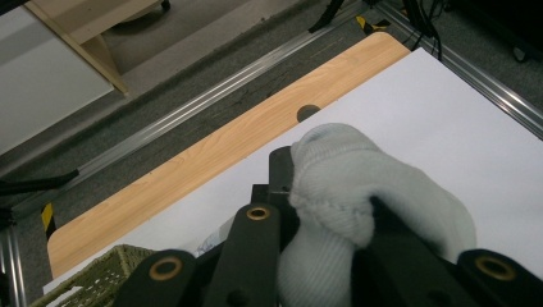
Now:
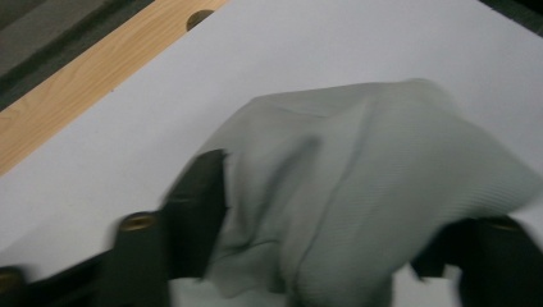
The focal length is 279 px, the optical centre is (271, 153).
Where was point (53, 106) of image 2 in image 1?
[204, 159]
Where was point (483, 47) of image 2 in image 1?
[525, 170]
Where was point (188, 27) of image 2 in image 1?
[299, 118]
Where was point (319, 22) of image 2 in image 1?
[394, 130]
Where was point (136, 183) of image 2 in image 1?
hidden
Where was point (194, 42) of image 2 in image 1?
[302, 132]
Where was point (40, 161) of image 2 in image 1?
[197, 197]
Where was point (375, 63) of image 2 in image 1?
[434, 168]
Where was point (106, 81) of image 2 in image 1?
[239, 147]
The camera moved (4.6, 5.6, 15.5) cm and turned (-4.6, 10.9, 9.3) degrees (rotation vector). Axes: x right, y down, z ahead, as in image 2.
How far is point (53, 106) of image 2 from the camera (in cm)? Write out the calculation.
Same point in image 1: (204, 159)
Lens distortion: small
Corrected for the turn = (204, 159) rotated by (4.6, -10.9, -9.3) degrees = (145, 152)
Disparity in x = 145 - 53 = 92 px
Pixels from centre = 145 - 271 = -126 px
Depth = (focal length · move right - pixels from centre · move ahead) / disparity = (279 · 4.6 - (-126) · 15.5) / 92 = (1283.4 - (-1953)) / 92 = 3236.4 / 92 = 35.2 cm
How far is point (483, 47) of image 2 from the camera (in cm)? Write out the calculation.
Same point in image 1: (525, 170)
Lens distortion: small
Corrected for the turn = (525, 170) rotated by (4.6, -10.9, -9.3) degrees = (440, 115)
Disparity in y = 115 - 47 = 68 px
Pixels from centre = 115 - 153 = -38 px
Depth = (focal length · move down - pixels from centre · move ahead) / disparity = (279 · 5.6 - (-38) · 15.5) / 68 = (1562.4 - (-589)) / 68 = 2151.4 / 68 = 31.6 cm
